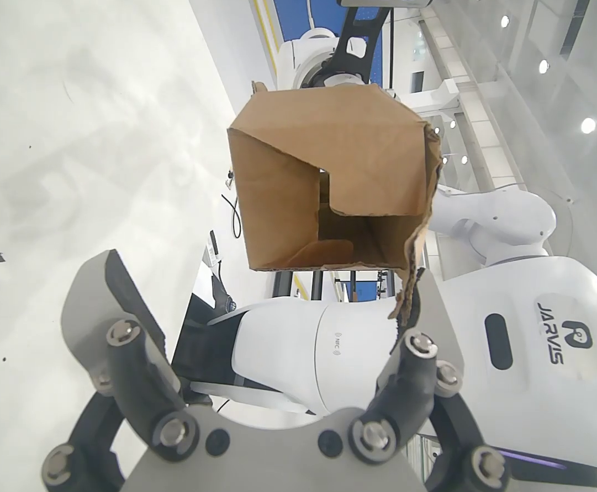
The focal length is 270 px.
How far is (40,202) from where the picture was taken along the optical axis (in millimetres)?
216

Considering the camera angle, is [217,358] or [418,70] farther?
[418,70]

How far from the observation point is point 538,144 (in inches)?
162.52

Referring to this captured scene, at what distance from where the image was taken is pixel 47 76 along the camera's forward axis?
0.22 meters

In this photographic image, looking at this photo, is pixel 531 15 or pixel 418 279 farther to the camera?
pixel 531 15

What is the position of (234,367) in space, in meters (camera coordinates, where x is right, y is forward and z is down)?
(-0.133, 0.535, 0.256)

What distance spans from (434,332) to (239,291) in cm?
188.0

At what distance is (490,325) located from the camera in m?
0.35

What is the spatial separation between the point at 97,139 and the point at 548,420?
0.59 metres

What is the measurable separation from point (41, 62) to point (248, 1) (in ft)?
9.38

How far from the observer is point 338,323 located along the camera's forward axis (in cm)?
48.0

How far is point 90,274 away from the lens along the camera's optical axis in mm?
79

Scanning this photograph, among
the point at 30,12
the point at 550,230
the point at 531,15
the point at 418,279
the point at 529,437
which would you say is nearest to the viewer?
the point at 418,279

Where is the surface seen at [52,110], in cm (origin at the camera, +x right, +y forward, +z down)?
(-23.5, 22.7, -13.2)

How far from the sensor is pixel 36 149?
212 millimetres

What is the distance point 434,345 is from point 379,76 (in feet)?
10.96

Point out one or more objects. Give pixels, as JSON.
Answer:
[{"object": "carton", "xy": [326, 182]}]

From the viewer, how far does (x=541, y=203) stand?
1.501 feet
